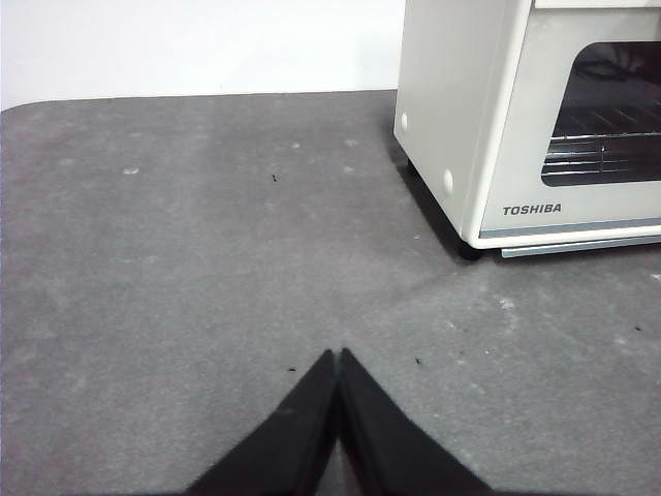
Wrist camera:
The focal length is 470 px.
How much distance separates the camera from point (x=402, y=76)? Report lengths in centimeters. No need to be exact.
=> The depth is 45 cm.
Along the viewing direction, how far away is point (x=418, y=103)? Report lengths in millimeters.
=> Somewhere near 405 mm.
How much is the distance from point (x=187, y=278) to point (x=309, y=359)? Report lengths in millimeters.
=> The distance is about 118 mm.
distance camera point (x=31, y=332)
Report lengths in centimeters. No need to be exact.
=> Depth: 29 cm.
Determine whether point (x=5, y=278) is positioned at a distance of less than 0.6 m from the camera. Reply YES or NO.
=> YES
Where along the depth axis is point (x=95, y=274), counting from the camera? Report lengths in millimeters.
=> It's about 340 mm away.
